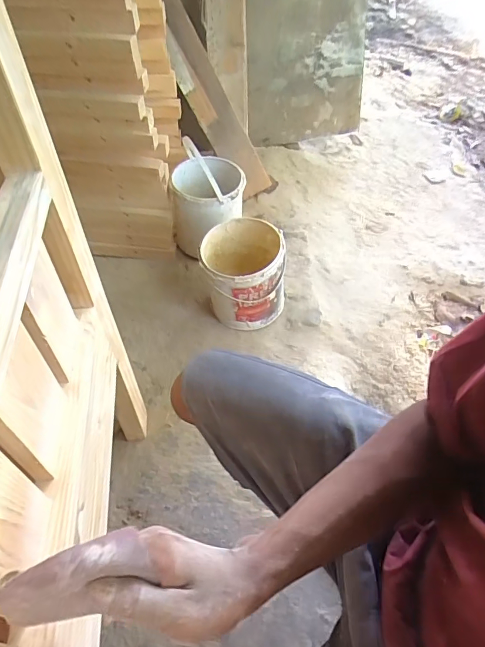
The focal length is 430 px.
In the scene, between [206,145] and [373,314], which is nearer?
[373,314]

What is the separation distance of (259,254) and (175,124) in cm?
46.5

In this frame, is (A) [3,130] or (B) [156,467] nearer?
(A) [3,130]

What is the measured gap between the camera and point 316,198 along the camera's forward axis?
1320 millimetres

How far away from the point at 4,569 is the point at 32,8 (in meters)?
0.840

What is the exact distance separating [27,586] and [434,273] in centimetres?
124.4

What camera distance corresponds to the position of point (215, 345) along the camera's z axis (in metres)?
1.003

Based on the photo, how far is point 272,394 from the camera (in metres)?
0.531

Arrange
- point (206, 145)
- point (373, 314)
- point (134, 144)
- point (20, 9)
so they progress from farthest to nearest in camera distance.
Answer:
1. point (206, 145)
2. point (373, 314)
3. point (134, 144)
4. point (20, 9)

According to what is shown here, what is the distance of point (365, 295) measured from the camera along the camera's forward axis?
1.128 meters

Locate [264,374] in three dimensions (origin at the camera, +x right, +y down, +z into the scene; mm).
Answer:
(28, 65, 553)

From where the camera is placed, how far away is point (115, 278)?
1114 millimetres

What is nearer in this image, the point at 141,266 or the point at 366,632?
the point at 366,632

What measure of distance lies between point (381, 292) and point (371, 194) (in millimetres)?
455

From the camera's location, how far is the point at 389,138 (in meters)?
1.680

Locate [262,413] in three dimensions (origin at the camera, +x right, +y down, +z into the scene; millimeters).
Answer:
(24, 108, 517)

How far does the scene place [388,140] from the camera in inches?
66.19

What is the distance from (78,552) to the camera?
27.4cm

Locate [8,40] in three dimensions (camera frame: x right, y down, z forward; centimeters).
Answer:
(-19.3, -23.3, 35.6)

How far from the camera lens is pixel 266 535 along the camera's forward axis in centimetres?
34.1

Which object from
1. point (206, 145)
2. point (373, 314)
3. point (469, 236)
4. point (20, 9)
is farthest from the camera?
point (469, 236)

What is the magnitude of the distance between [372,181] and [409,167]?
0.207m

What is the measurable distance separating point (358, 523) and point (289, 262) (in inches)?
32.35
